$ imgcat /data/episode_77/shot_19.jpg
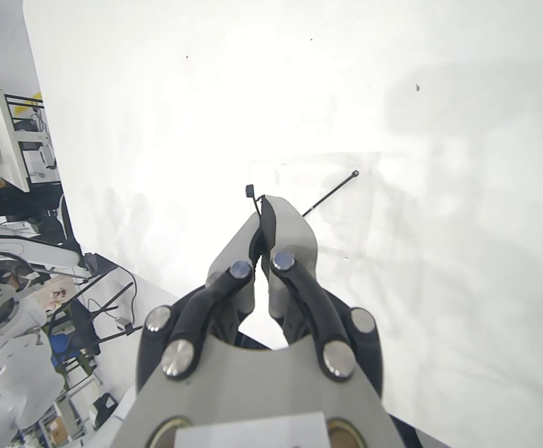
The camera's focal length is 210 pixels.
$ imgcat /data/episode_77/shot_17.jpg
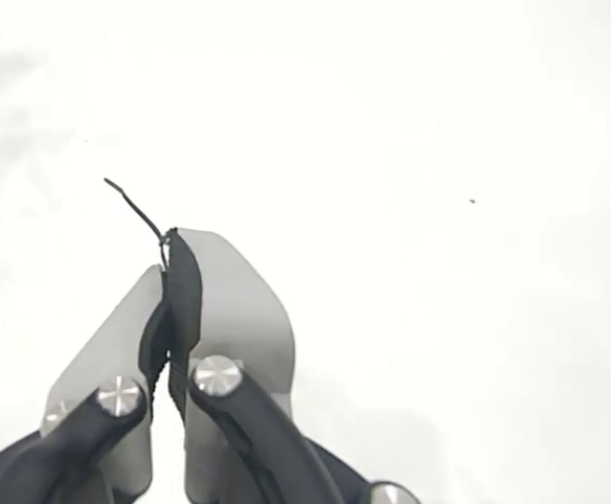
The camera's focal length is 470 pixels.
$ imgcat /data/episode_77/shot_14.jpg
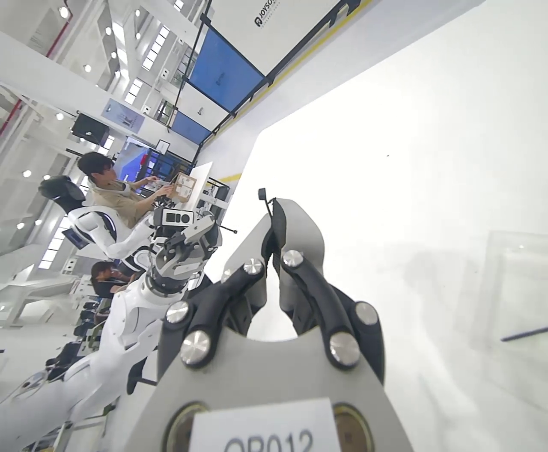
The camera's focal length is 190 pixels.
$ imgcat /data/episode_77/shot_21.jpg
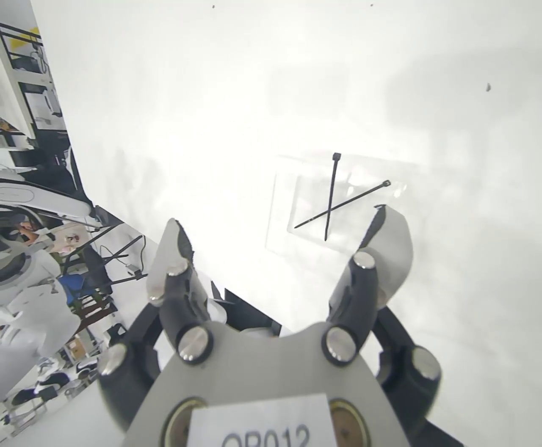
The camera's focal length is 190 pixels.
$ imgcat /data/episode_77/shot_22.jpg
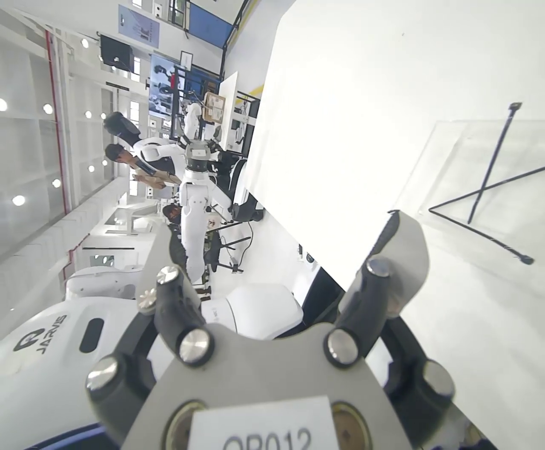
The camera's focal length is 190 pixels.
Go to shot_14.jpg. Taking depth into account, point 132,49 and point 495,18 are 6368 millimetres apart.
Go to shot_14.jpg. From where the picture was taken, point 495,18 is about 247 millimetres away.
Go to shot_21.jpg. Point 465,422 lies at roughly 175 millimetres from the camera.
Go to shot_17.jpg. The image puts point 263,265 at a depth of 314 millimetres.
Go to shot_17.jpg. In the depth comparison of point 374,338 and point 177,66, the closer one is point 374,338.
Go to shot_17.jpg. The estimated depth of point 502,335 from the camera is 300 millimetres.
